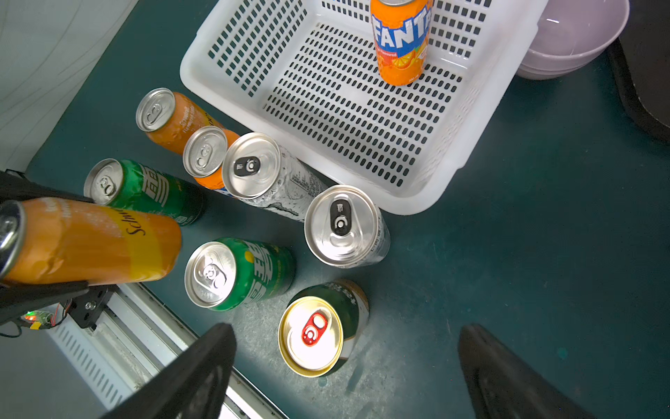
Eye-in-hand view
**If a sheet slid horizontally across the camera's lens and covered the orange Fanta can seen at [401, 18] before the green Sprite can seen at [124, 185], which side did it come in from, left or right?**
Right

**Suppose the planner mirrors the frame horizontally. Which side, right or left, holds the green Sprite can seen at [124, 185]?**
Right

